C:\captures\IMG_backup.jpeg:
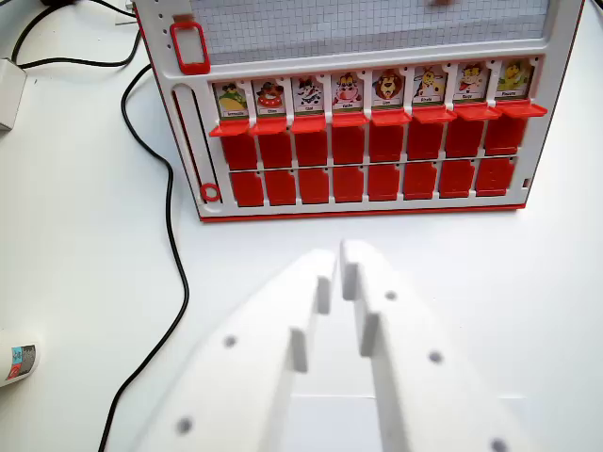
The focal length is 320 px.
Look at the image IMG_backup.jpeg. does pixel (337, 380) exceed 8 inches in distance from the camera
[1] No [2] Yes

[2]

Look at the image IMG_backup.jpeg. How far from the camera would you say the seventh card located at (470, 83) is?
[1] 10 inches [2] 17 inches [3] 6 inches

[1]

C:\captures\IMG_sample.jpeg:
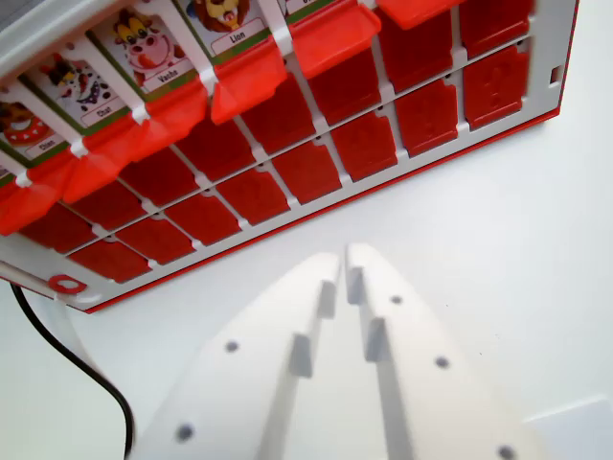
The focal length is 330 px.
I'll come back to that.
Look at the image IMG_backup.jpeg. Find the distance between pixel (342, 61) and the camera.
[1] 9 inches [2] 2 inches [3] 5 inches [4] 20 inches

[1]

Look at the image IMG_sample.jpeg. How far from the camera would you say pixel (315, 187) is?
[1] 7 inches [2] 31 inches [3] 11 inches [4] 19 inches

[1]

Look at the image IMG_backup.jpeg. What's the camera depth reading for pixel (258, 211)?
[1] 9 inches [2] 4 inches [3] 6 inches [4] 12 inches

[4]

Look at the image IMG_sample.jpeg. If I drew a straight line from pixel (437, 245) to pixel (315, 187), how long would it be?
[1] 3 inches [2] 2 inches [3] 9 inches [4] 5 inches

[1]

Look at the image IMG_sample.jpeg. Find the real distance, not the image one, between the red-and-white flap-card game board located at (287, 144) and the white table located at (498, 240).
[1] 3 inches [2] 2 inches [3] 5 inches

[3]

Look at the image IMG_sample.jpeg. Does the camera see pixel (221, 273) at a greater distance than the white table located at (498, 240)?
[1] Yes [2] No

[1]

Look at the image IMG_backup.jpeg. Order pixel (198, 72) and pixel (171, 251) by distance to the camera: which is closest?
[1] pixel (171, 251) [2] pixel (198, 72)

[2]

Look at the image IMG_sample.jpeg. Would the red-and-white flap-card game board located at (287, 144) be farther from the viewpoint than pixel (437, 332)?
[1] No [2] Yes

[2]

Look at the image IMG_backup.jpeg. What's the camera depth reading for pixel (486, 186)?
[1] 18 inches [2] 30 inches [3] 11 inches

[3]

